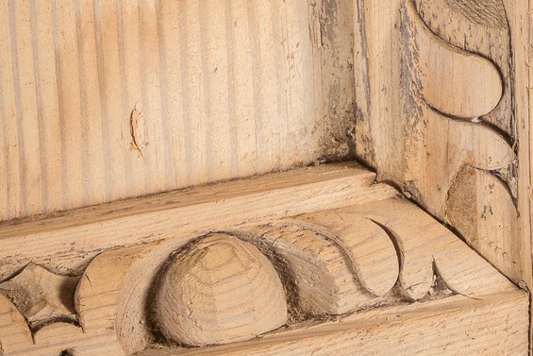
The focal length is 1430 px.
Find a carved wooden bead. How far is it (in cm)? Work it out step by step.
Position in the image: (218, 293)
Opposite edges: (155, 301), (281, 285)
Span in pixels = √((281 - 155)² + (301 - 285)²) = 127 px
True span ≈ 2.0 cm
Depth = focal length × true span / span in pixels = 1430 × 2.0 / 127 = 22.5 cm
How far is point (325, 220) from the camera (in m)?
0.236
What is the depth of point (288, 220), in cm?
23.5
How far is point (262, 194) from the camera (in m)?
0.235
